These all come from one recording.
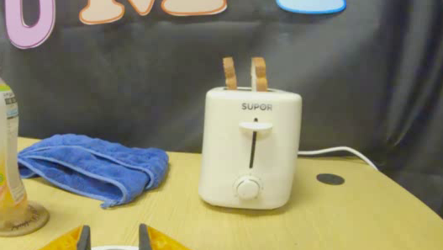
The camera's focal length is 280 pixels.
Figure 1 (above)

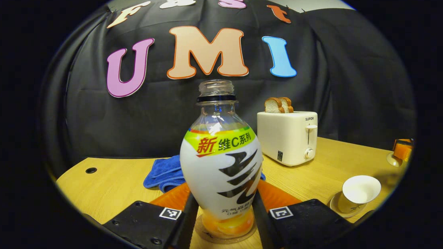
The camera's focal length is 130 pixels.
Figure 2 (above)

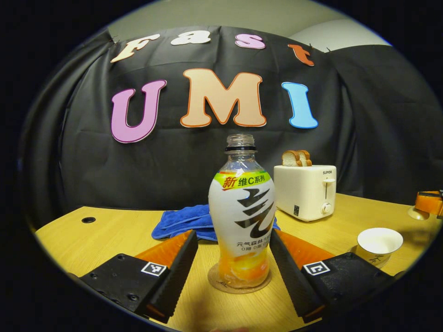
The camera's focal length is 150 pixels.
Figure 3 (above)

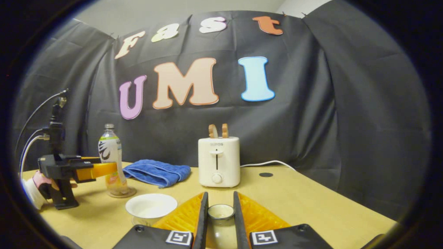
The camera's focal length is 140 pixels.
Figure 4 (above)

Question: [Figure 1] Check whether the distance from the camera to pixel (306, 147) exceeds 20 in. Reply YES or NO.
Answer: YES

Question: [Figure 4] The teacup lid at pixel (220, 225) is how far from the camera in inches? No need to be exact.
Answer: 4 in

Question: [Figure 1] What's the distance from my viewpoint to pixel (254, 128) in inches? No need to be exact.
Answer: 14 in

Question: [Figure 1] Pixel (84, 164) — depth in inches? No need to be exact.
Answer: 16 in

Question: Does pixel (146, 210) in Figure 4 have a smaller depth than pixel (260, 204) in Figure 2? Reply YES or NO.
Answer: NO

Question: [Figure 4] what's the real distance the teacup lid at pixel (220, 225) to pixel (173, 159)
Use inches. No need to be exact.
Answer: 30 in

